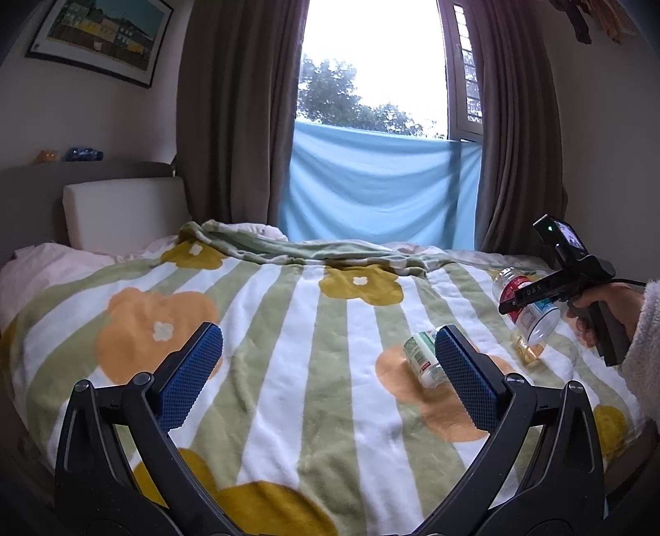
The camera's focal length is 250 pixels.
At which pixel can you see the green-labelled cup, and how far away, in centimeters?

(423, 359), 38cm

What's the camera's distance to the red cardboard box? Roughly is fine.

I'd need a view that shows the red cardboard box, and this one doesn't.

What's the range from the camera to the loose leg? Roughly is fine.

I can't see the loose leg here.

So how far away from us is the surface at (346, 317) in this picture? Roughly is fine.

59cm.

